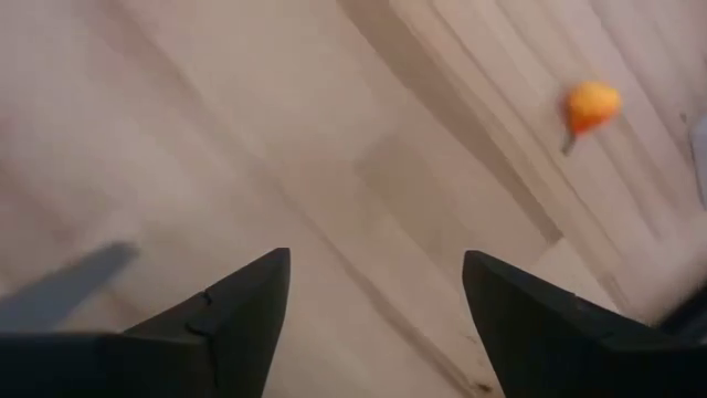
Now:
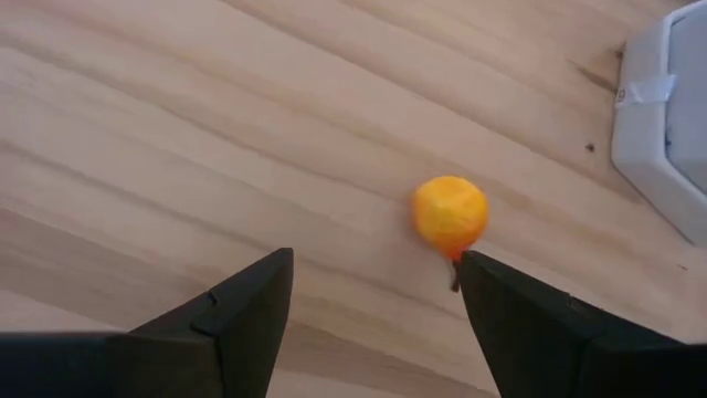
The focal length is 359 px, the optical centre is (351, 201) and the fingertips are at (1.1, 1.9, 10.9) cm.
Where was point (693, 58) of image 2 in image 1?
out of view
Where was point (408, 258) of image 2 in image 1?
[551, 121]
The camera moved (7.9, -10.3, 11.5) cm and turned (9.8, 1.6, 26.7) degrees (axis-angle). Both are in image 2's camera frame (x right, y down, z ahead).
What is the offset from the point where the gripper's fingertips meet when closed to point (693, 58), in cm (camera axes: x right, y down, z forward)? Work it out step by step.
Match in image 1: out of view, so can't triangulate
Depth by eye ~ 15.3 cm
Right of the camera ~ 14.7 cm
Down from the camera ~ -6.2 cm
Offset = (right, down, depth) - fingertips = (14.7, -6.2, 15.3) - (1.1, 1.9, 10.9) = (13.6, -8.1, 4.4) cm
Between the fingers? no
